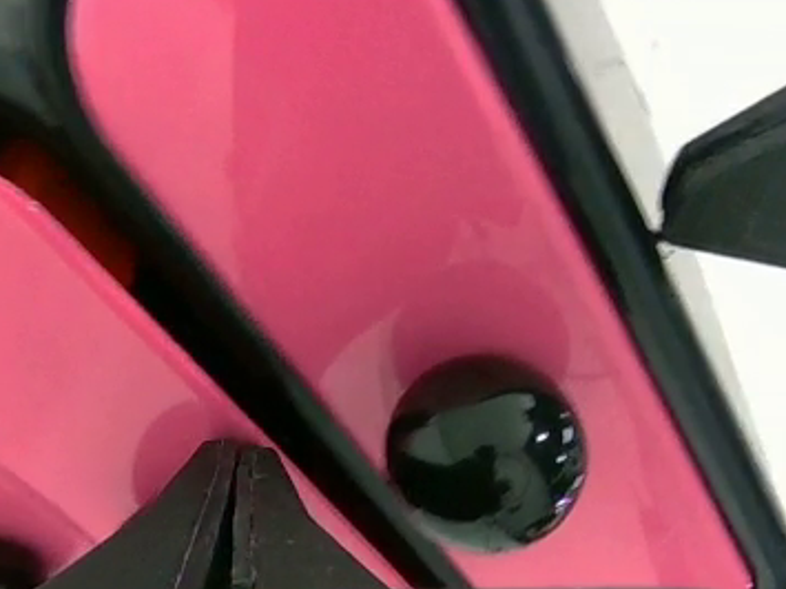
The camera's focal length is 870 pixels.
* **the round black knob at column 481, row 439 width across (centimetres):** 2.9
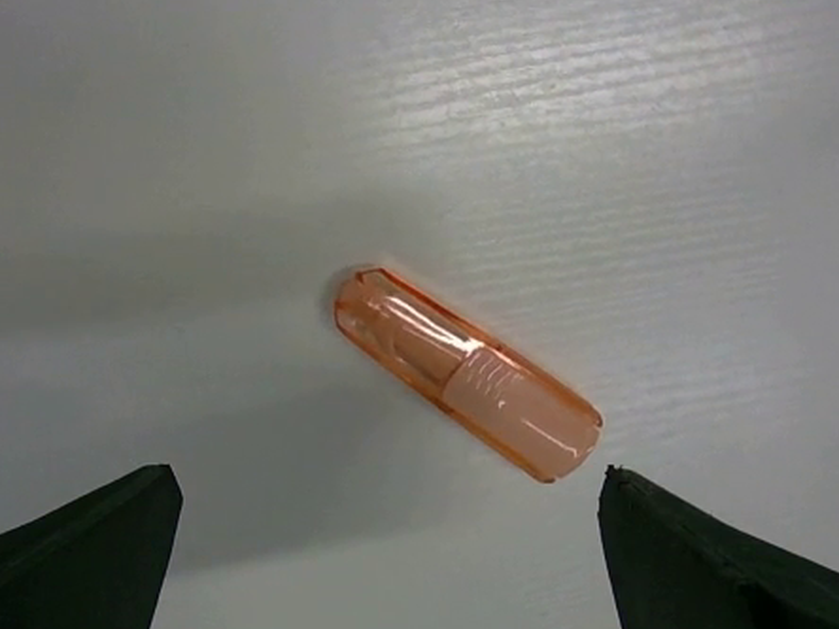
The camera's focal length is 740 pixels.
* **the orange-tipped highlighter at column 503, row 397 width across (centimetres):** 2.4
